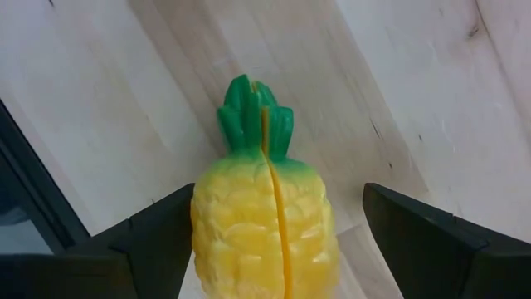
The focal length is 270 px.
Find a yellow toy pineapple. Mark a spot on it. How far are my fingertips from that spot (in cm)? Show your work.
Where the fingertips would meet: at (290, 194), depth ≈ 10.9 cm
Yellow toy pineapple: at (264, 245), depth ≈ 7.6 cm
Ahead = object depth - fingertip depth = 7.6 - 10.9 = -3.3 cm
Right of the fingertips ≈ -1.1 cm
Down from the fingertips ≈ 0.9 cm
Straight-line distance = √(ahead² + right² + down²) = √((-3.3)² + (-1.1)² + 0.9²) = 3.6 cm
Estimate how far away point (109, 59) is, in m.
0.11
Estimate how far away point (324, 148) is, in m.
0.11
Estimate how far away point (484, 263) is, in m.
0.06
